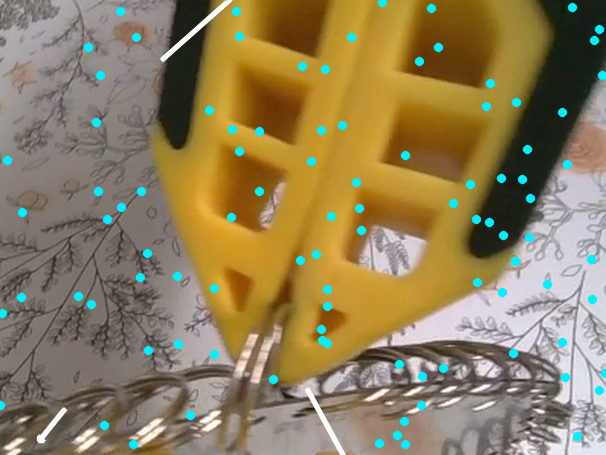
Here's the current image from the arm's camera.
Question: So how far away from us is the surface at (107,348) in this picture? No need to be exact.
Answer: 0.22 m from the camera.

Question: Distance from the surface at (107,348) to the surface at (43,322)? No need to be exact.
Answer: About 0.03 m, straight-line.

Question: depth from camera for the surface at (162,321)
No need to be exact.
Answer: Approximately 0.23 m.

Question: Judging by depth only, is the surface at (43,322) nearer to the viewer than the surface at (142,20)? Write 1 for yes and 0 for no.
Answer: 1

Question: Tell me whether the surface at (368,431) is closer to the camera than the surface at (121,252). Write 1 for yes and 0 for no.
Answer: 1

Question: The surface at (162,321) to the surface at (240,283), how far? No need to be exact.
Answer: Somewhere around 0.16 m.

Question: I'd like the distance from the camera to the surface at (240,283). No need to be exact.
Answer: Depth: 0.09 m.

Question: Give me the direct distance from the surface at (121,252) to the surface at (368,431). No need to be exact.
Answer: Looks like 0.16 m.

